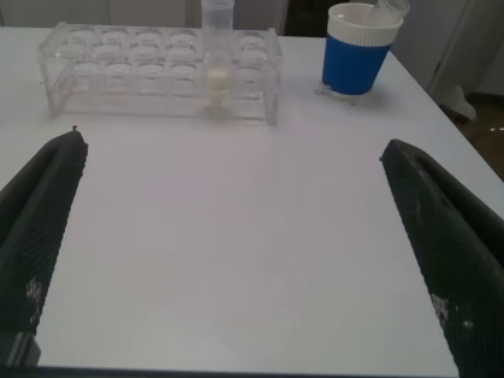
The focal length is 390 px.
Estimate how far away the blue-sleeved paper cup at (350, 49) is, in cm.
43.1
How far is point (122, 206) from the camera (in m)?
0.32
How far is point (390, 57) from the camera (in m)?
0.56
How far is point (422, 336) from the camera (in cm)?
24.0
